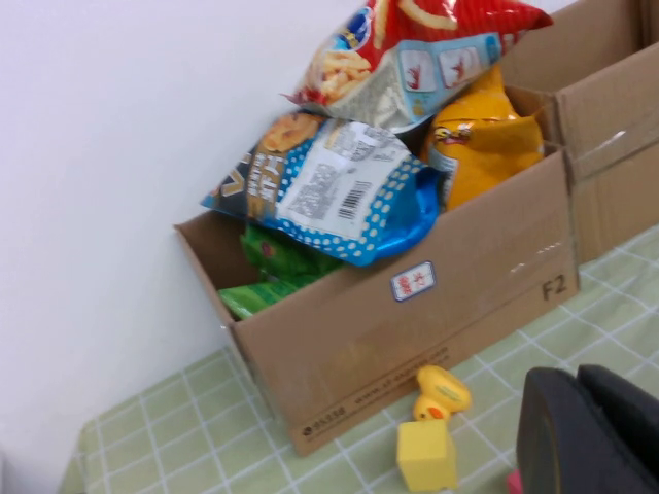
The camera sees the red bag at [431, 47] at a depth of 49.4 centimetres.
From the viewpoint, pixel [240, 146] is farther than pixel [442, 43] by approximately 10.8 centimetres.
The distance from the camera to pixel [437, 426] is 45.8 centimetres.
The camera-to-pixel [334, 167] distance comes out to 49.6 centimetres.
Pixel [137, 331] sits 63.6 centimetres from the camera.
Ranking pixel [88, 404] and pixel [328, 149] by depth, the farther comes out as pixel [88, 404].
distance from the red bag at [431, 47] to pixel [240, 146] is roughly 20.6 centimetres
